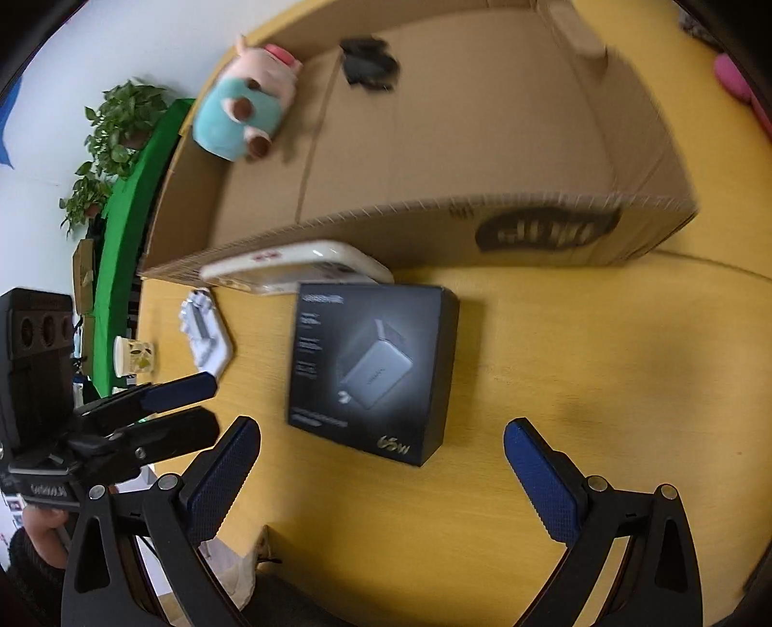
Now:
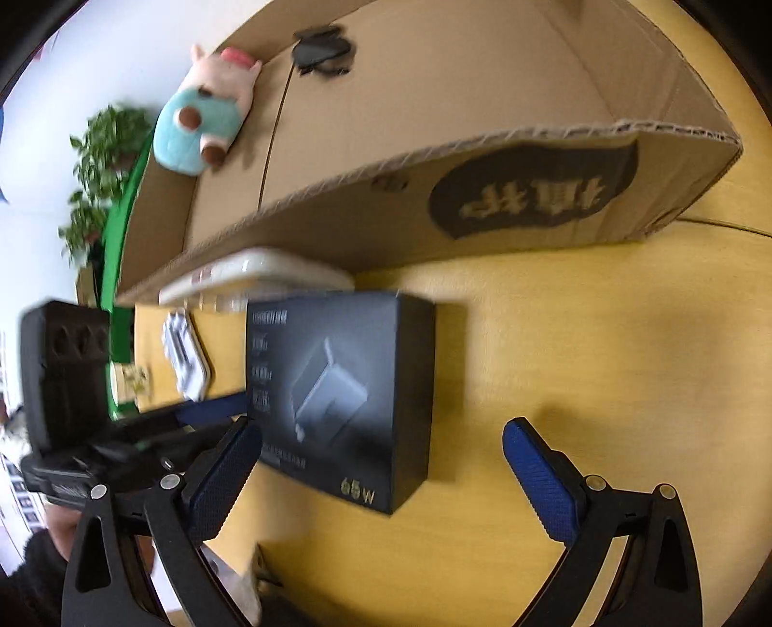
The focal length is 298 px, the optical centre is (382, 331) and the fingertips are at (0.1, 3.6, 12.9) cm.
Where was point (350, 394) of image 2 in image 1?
[396, 365]
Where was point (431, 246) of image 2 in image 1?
[464, 256]
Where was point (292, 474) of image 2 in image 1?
[329, 435]
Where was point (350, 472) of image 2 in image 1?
[389, 430]
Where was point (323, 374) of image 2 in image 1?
[372, 348]
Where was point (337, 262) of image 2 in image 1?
[381, 259]
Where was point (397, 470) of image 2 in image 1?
[427, 431]
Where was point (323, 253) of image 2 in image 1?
[373, 252]
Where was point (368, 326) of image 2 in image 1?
[416, 313]
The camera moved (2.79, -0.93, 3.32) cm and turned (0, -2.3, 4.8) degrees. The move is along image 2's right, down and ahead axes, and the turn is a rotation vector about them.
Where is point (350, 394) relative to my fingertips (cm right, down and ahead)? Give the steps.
In image 1: (396, 365)
Lens distortion: small
With the camera's turn undone = (396, 365) rotated by (0, 2.3, -4.8) degrees = (411, 363)
Shift in x = 411 - 350 = 61 px
Pixels from centre = 411 - 382 = 29 px
Depth = (focal length × move right - pixels from centre × move ahead) / shift = (298 × 2.79 - 29 × 3.32) / 61 = (831.42 - 96.28) / 61 = 735.14 / 61 = 12.1 cm
Right of the camera = (x - centre x) × depth / focal length = (350 - 382) × 12.1 / 298 = -1.3 cm
Down from the camera = (y - centre y) × depth / focal length = (394 - 331) × 12.1 / 298 = 2.6 cm
From the fingertips = (right, down, depth) - fingertips = (-1.3, 2.6, 12.1) - (0.1, 3.6, 12.9) = (-1.4, -1.0, -0.8) cm
Between the fingers? maybe
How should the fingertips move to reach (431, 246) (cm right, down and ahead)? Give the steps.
In image 1: (464, 256)
Lens distortion: too large to triangulate
Depth by eye ≈ 12.1 cm
Right of the camera ≈ 2.1 cm
Down from the camera ≈ -3.6 cm
From the fingertips = (right, down, depth) - fingertips = (2.1, -3.6, 12.1) - (0.1, 3.6, 12.9) = (2.0, -7.2, -0.8) cm
Between the fingers? no
